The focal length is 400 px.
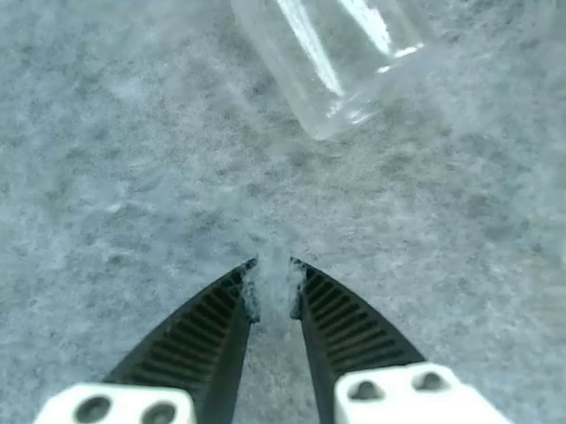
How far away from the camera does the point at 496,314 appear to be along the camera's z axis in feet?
0.429

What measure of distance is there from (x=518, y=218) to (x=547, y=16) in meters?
0.069

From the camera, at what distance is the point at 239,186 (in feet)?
0.464

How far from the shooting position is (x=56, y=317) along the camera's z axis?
5.70 inches

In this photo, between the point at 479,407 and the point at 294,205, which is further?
the point at 294,205

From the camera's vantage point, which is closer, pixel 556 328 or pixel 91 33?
pixel 556 328

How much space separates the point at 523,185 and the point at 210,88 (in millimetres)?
112

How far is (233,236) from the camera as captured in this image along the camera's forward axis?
5.53 inches

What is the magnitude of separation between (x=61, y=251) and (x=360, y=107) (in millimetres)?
119

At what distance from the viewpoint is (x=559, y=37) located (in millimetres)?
133

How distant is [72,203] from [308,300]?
0.310ft

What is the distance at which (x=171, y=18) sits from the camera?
147 mm

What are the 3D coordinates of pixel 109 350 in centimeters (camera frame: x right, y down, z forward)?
(-6.1, 4.9, 14.2)

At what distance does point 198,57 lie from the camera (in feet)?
0.477

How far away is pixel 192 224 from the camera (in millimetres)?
142

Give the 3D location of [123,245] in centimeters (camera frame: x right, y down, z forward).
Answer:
(-5.7, 1.2, 14.4)

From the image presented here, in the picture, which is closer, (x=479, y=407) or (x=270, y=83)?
(x=479, y=407)
